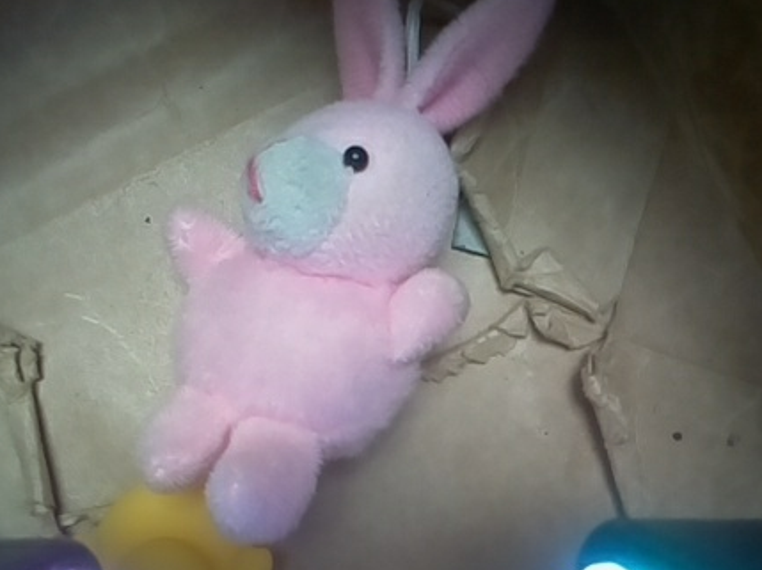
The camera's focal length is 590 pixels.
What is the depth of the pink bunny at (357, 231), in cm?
9.7
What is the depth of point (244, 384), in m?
0.095
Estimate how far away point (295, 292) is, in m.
0.095
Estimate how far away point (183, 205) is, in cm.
12.0
